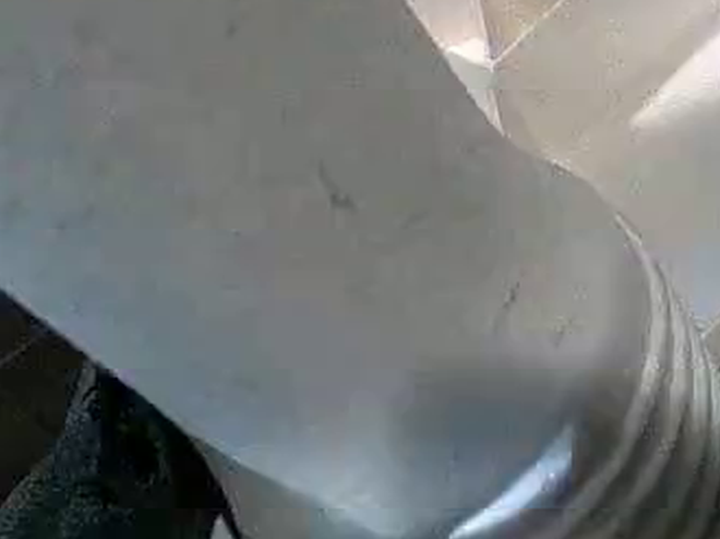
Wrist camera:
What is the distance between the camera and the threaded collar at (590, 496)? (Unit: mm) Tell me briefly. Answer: Around 73 mm.
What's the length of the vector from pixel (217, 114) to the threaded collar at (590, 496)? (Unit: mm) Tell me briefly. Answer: The distance is about 44 mm.
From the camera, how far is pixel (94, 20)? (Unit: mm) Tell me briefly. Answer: 58 mm.
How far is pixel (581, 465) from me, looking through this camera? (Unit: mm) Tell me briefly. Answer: Approximately 72 mm.
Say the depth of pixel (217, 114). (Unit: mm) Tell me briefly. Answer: Its depth is about 62 mm.
